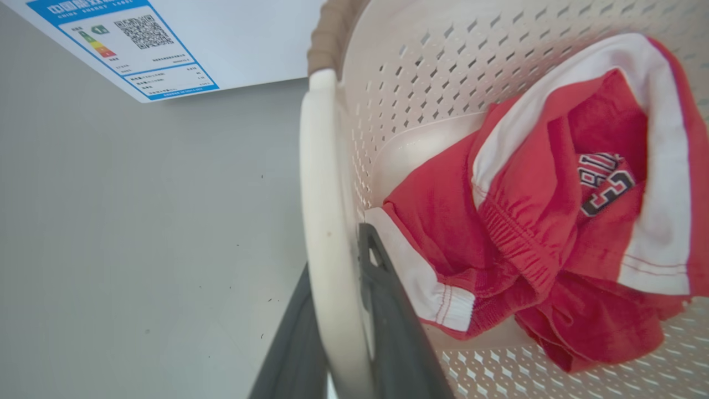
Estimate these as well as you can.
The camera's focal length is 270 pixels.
Looking through the camera, the point at (210, 253) is about 26.9 centimetres away.
The image puts the point at (143, 174) at a depth of 28.5 centimetres.
The estimated distance from the point at (143, 174) to the point at (494, 348) is 36.5 centimetres.
Along the camera's viewing axis, the point at (247, 113) is 28.8 centimetres out.
Looking through the camera, the point at (170, 250) is about 27.1 centimetres away.
The distance from the camera to the point at (595, 279) is 16.9 centimetres.
Measured from the camera, the farther of the point at (494, 348) and the point at (504, 165) is the point at (494, 348).
